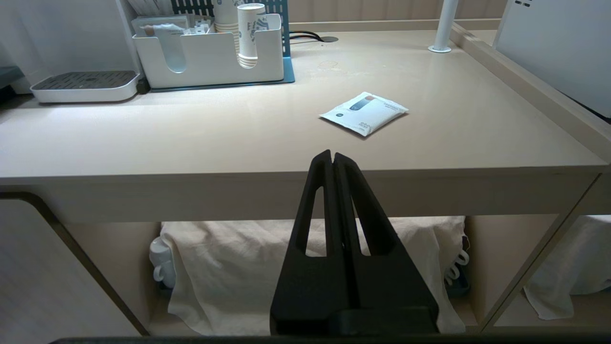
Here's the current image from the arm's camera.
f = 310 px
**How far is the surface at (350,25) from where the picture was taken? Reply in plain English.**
The range from the camera to the surface at (350,25) is 935 millimeters.

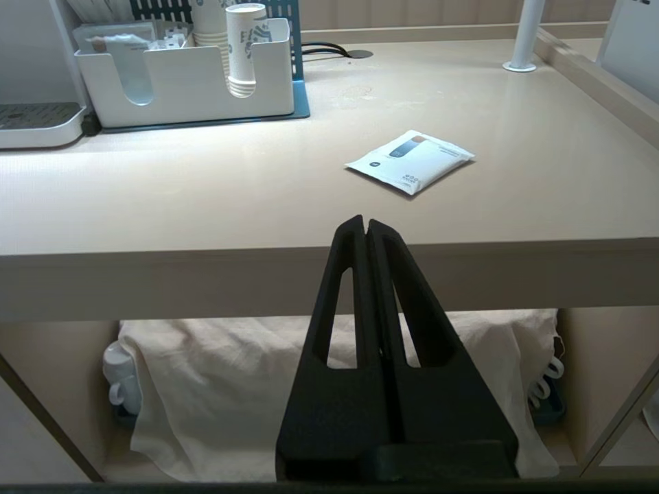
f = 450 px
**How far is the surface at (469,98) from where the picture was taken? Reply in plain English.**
The range from the camera to the surface at (469,98) is 691 millimeters.

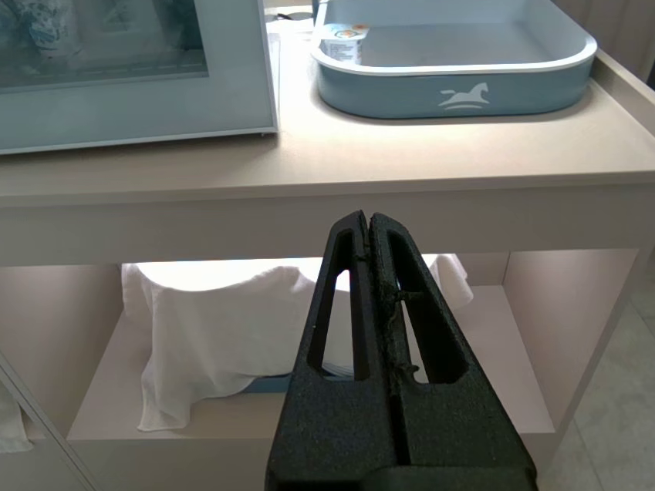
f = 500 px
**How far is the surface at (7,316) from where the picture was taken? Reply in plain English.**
The range from the camera to the surface at (7,316) is 704 millimeters.

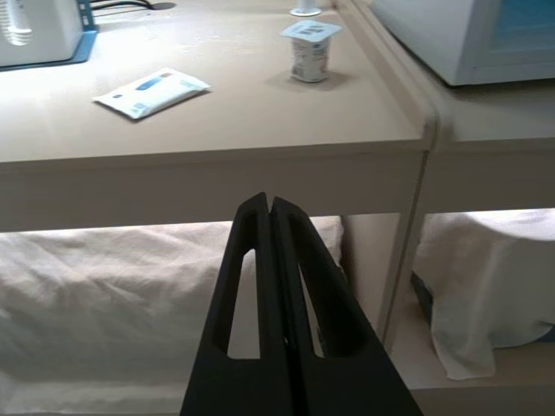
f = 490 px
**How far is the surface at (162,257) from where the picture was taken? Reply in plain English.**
The range from the camera to the surface at (162,257) is 831 millimeters.

